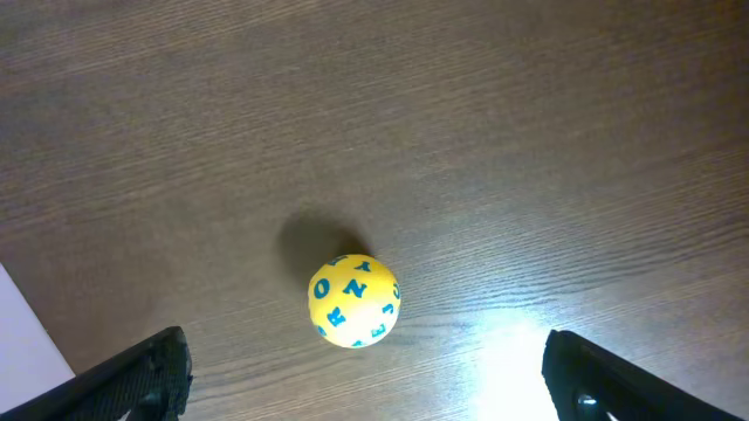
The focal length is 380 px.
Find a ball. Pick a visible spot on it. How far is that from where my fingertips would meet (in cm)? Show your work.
Where the fingertips would meet: pixel (370, 348), depth ≈ 9.5 cm
Ball: pixel (355, 290), depth ≈ 24.6 cm
Forward = object depth − fingertip depth = 24.6 − 9.5 = 15.1 cm
Right of the fingertips ≈ -1.0 cm
Down from the fingertips ≈ 1.8 cm
Straight-line distance = √(forward² + right² + down²) = √(15.1² + (-1.0)² + 1.8²) = 15.2 cm
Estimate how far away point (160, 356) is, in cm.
8.1
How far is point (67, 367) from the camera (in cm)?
29.9
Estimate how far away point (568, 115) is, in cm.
30.4
